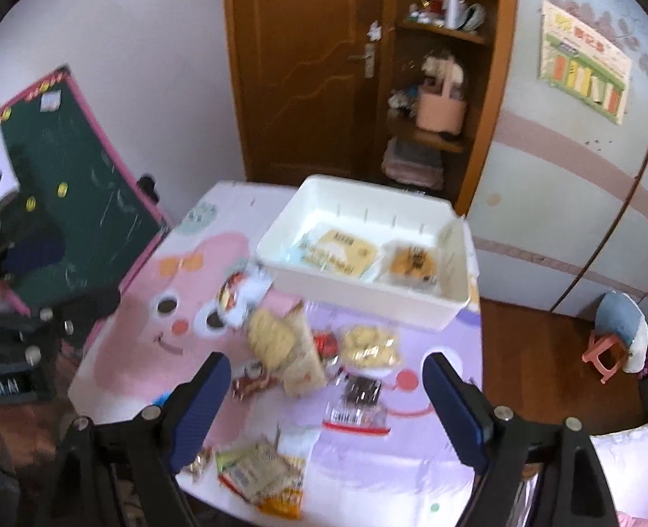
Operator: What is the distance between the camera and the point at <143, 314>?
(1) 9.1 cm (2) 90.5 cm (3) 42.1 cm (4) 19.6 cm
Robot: 3
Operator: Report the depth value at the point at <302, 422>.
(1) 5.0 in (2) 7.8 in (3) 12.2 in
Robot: 3
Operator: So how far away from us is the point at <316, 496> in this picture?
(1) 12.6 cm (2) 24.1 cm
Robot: 2
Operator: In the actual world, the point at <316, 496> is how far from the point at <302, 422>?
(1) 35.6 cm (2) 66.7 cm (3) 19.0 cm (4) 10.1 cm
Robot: 4
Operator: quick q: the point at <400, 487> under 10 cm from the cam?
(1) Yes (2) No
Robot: 2
